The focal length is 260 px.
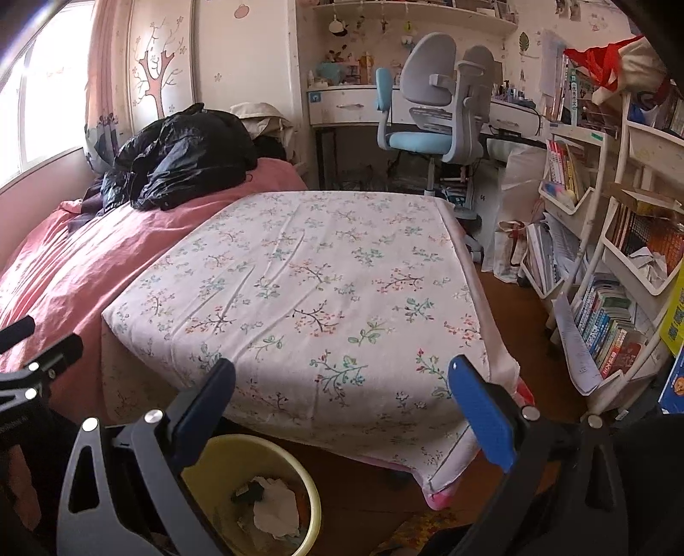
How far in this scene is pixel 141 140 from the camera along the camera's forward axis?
65.3 centimetres

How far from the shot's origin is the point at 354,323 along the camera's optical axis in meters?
0.249

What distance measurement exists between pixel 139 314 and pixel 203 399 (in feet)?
0.932

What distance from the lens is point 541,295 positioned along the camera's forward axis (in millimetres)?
735

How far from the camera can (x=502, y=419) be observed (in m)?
0.062

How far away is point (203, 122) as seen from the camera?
63.0cm

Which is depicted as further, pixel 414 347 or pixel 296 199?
pixel 296 199

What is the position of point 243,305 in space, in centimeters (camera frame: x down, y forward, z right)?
(2.0, 28.0, -11.0)

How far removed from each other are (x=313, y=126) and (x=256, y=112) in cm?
33.3

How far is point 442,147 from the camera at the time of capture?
786 millimetres

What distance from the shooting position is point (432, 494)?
0.245m

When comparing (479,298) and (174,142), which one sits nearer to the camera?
(479,298)

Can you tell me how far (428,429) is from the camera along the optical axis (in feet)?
0.688

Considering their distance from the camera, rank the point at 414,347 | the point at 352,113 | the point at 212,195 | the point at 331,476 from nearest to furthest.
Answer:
the point at 414,347, the point at 331,476, the point at 212,195, the point at 352,113

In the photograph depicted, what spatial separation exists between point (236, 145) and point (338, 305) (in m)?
0.719

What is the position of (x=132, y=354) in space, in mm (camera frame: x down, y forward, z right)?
(104, 301, -322)

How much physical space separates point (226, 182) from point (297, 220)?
0.313 meters

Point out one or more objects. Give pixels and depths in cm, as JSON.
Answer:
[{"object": "desk chair", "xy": [432, 98], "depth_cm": 71.1}]
